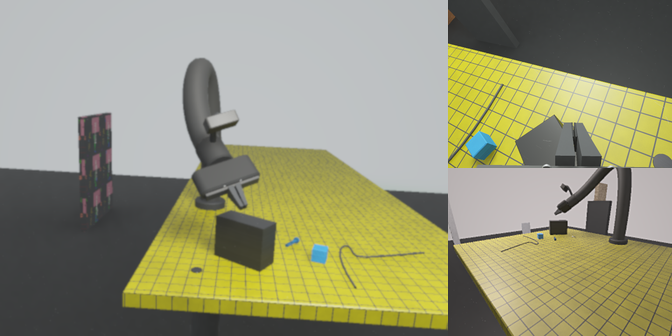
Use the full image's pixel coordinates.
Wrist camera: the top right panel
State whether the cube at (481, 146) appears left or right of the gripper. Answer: That's left.
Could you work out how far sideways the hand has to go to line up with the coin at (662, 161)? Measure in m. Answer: From here, 0.112m to the right.
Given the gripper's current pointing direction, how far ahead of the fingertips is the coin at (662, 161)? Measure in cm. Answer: The coin at (662, 161): 4.7cm.
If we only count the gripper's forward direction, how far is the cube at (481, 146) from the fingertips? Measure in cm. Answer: Approx. 9.1cm.
